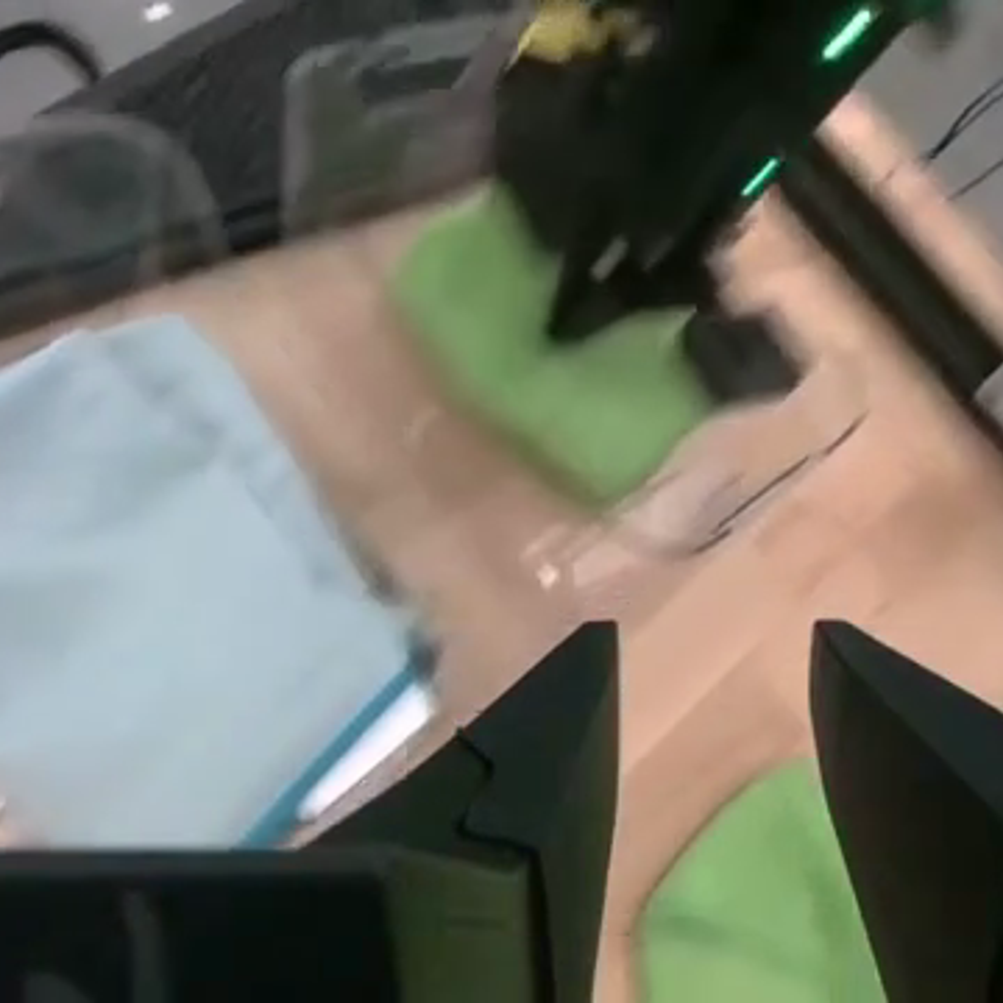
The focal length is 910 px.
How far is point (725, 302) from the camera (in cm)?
35.8
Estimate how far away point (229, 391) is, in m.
0.337
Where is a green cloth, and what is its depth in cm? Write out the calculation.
Pixel: (594, 402)
Edges: (419, 235), (679, 441)
Span in the image = √((679 - 419)² + (441 - 235)²) = 332 px
True span ≈ 16.0 cm
Distance from the camera = focal length · true span / span in the image = 910 · 16.0 / 332 = 43.9 cm
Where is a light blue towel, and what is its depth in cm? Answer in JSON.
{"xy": [68, 553], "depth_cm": 29.1}
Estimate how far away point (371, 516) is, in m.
0.401
